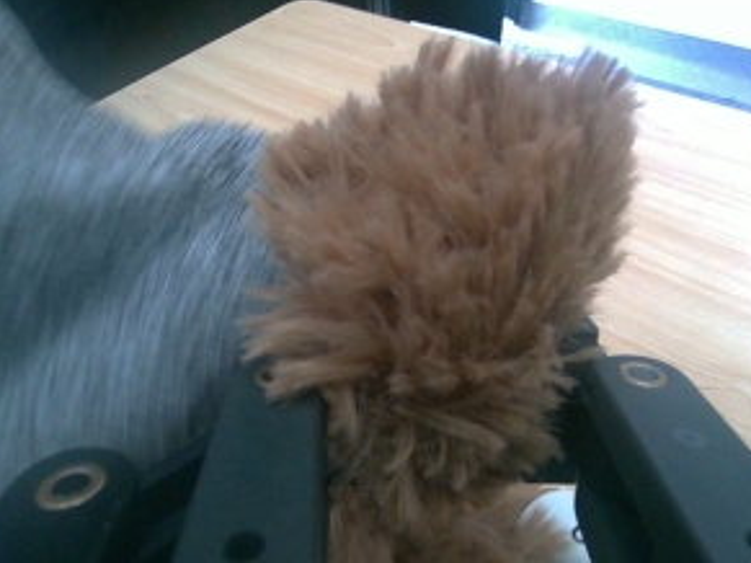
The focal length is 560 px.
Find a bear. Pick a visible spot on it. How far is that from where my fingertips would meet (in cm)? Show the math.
Where the fingertips would meet: pixel (422, 285), depth: about 11.2 cm
Bear: pixel (452, 228), depth: about 7.3 cm
Ahead = object depth - fingertip depth = 7.3 - 11.2 = -3.9 cm
Right of the fingertips: about 0.1 cm
Down from the fingertips: about -1.0 cm
Total distance = sqrt(ahead^2 + right^2 + down^2) = sqrt((-3.9)^2 + 0.1^2 + (-1.0)^2) = 4.0 cm
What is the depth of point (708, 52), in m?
1.528
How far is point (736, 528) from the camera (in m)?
0.048
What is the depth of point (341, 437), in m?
0.073
